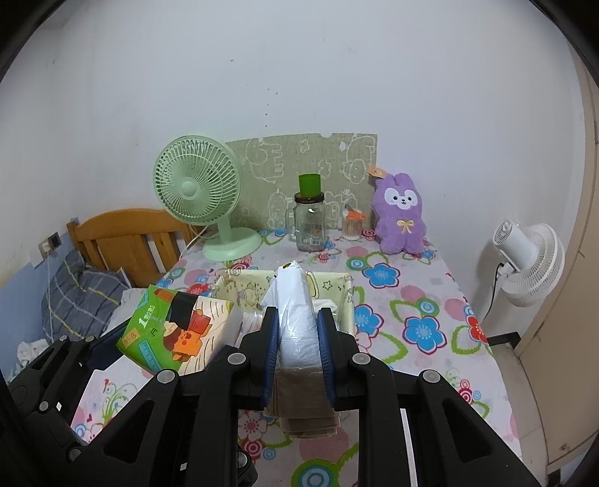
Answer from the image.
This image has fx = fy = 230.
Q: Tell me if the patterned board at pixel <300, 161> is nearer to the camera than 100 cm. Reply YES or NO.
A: YES
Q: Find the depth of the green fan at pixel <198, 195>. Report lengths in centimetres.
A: The depth is 44.3 cm.
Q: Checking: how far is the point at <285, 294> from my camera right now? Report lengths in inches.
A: Estimated at 4.8 in.
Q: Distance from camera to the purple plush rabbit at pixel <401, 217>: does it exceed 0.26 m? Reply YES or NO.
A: YES
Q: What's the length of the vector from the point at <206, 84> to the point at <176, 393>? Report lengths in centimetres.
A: Just about 73.8 cm.
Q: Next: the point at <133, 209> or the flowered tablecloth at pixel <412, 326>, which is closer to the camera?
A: It looks like the flowered tablecloth at pixel <412, 326> is nearer.
